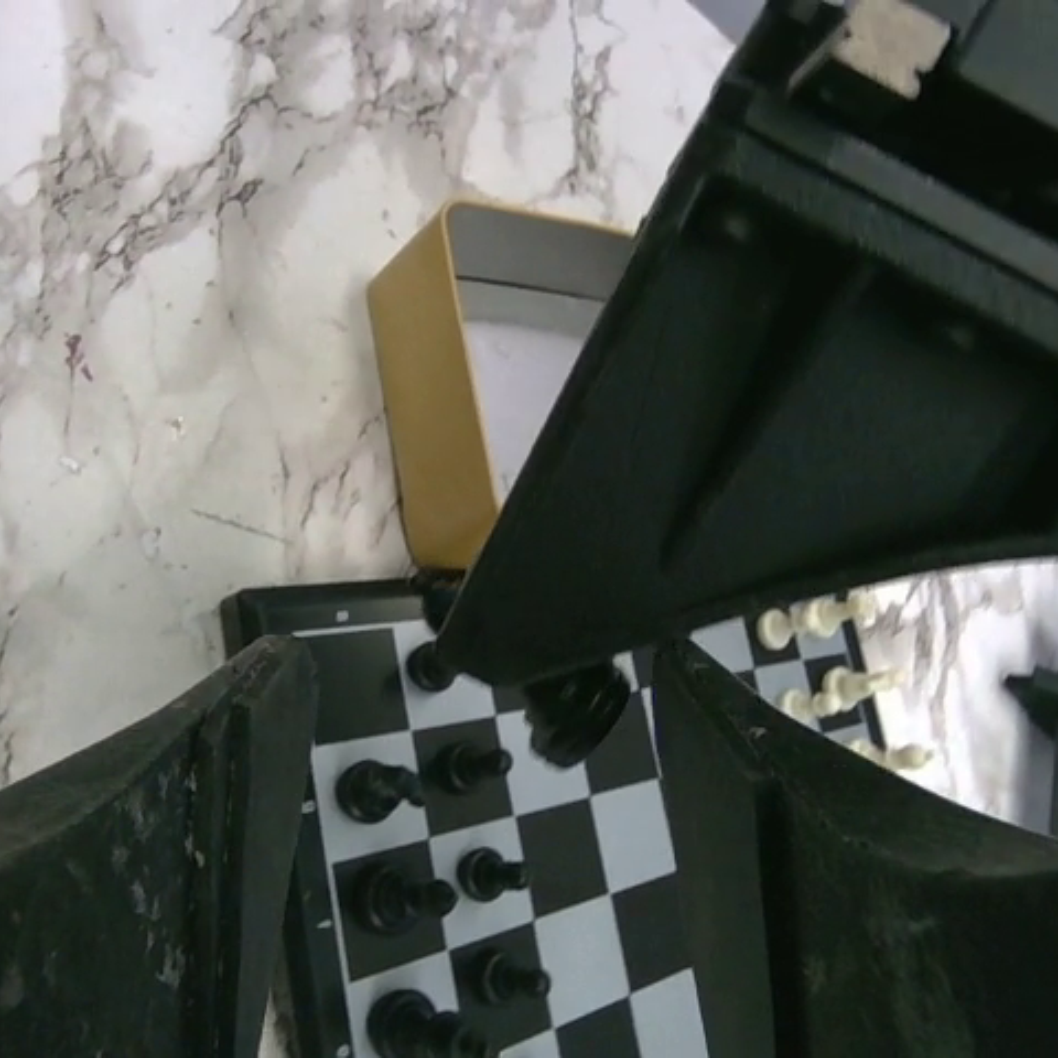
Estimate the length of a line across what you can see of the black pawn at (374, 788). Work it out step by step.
Actual span ~ 2.3 cm
Edges: (341, 802), (415, 773)
Span in pixels = sqrt((415 - 341)**2 + (802 - 773)**2) = 79 px
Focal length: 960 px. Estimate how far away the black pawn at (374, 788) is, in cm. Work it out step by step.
Depth = focal length * actual span / span in pixels = 960 * 2.3 / 79 = 27.9 cm
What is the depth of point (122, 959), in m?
0.077
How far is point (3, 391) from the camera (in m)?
0.260
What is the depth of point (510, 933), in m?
0.286
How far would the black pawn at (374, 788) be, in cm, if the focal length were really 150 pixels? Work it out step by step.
Depth = focal length * actual span / span in pixels = 150 * 2.3 / 79 = 4.4 cm
